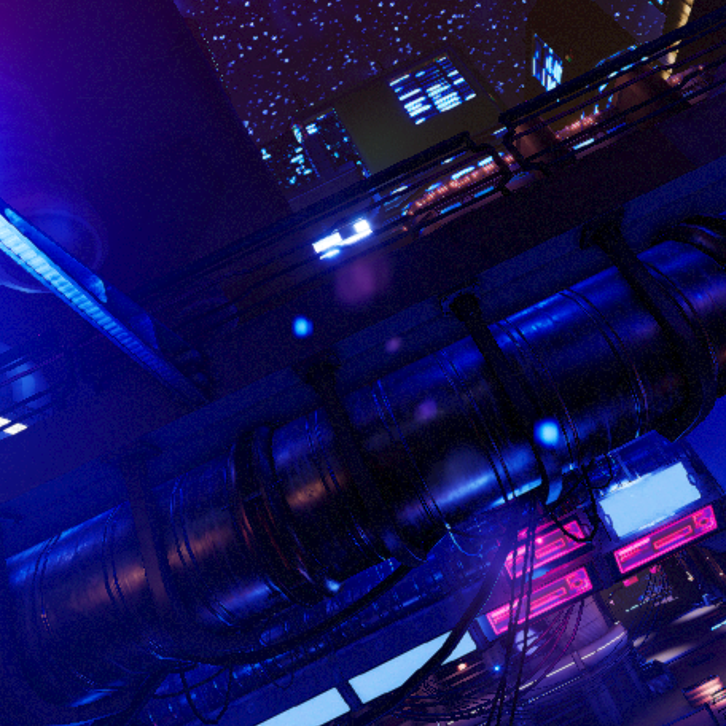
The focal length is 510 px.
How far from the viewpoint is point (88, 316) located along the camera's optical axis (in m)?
3.89

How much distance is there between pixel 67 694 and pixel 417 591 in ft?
50.1

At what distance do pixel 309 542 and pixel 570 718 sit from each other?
37452mm

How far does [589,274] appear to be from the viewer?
18.5ft

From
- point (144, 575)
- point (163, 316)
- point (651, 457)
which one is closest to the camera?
point (144, 575)

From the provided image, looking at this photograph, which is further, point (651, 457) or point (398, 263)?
point (651, 457)

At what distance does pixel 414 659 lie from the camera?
17759 millimetres

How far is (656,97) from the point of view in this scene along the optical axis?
17.4 ft

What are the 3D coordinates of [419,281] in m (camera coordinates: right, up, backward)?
(0.56, 0.77, -4.82)

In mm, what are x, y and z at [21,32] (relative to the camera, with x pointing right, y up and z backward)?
(-26950, 26311, -43869)

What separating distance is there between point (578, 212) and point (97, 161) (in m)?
68.3

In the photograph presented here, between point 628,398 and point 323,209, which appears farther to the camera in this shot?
point 323,209

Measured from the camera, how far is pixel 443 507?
15.2 feet

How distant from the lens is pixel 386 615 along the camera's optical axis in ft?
61.0

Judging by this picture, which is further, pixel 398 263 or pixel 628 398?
pixel 398 263

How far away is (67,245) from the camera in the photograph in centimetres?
2858

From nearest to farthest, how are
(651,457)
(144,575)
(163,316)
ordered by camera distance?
(144,575)
(651,457)
(163,316)

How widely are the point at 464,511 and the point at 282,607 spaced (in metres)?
2.01

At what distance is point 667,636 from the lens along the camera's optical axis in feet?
155

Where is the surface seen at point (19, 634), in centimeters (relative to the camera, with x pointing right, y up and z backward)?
(-303, -243, -479)

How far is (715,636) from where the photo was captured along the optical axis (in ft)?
128

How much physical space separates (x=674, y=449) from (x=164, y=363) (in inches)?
752

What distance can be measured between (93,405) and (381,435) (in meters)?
2.85
